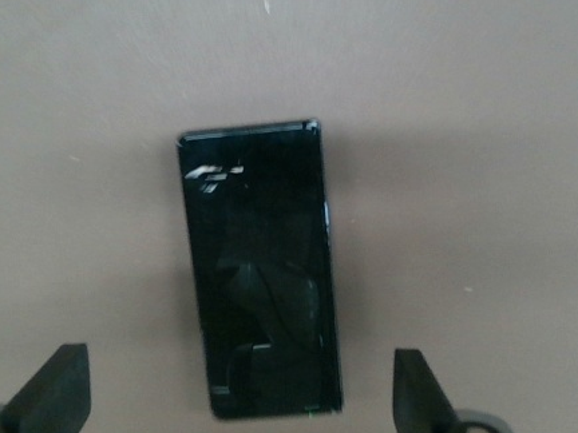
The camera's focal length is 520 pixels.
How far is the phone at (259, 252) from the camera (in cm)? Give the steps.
Real size ≈ 15.2 cm
Opposite edges: (248, 127), (274, 415)
Size in pixels = √((274 - 248)² + (415 - 127)²) = 289 px
Distance = focal length × real size / size in pixels = 520 × 15.2 / 289 = 27.3 cm
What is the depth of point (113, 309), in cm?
27.7
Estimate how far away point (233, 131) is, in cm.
25.0
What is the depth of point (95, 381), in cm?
27.8
